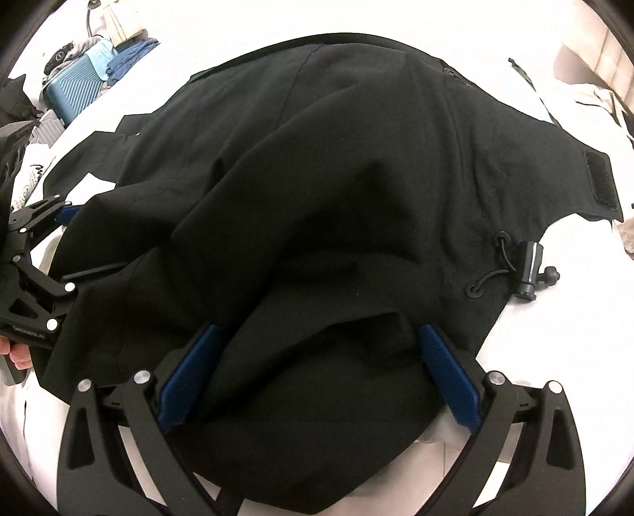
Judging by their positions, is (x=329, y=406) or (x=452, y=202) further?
(x=452, y=202)

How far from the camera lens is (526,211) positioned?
0.344 feet

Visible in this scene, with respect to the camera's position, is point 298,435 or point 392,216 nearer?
point 298,435

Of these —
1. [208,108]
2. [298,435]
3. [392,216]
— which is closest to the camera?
[298,435]

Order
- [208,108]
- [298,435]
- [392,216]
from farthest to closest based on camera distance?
1. [208,108]
2. [392,216]
3. [298,435]

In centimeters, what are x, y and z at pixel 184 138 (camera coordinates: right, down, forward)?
(-9.0, -7.9, 12.7)

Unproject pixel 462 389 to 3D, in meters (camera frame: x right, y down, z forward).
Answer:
(0.047, 0.044, 0.064)

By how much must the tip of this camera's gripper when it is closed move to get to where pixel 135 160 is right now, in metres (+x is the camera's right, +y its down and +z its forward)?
(-0.144, -0.112, 0.006)

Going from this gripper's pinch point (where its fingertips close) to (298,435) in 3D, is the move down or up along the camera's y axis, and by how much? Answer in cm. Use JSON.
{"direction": "down", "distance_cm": 2.8}

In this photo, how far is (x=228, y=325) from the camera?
0.103 m

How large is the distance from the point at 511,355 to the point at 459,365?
0.058 metres

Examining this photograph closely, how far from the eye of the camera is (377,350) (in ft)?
0.318

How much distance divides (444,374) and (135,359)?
5.51 inches

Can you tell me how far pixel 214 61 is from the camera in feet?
1.116

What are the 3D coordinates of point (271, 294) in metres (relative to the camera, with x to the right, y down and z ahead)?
(-0.022, 0.015, 0.101)

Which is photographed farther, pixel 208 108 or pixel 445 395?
pixel 208 108

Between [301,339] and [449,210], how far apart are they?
0.298 ft

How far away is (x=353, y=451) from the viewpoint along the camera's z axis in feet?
0.228

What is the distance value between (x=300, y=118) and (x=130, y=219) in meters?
0.098

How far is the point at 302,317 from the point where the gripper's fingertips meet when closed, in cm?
4.2

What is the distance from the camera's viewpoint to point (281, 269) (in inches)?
4.02

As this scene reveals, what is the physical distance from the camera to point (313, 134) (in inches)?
3.37

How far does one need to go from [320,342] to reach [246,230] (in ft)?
0.176

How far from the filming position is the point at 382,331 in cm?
9.6

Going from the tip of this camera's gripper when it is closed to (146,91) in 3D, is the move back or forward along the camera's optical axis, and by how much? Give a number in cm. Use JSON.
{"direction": "forward", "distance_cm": 19.7}

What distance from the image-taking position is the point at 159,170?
12.8 cm

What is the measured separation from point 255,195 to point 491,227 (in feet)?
0.385
